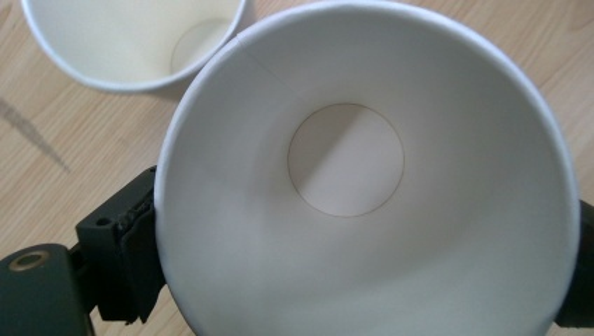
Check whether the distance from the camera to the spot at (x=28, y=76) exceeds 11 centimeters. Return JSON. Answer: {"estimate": true}
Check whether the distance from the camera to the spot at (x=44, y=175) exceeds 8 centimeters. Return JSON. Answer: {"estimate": true}
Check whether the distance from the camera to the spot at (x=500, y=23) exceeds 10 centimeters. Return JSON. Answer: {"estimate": true}
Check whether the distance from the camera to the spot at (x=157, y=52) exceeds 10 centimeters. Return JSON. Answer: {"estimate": true}
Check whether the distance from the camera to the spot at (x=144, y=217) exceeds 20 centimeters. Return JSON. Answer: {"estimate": false}
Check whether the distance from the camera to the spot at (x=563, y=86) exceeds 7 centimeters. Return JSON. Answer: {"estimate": true}
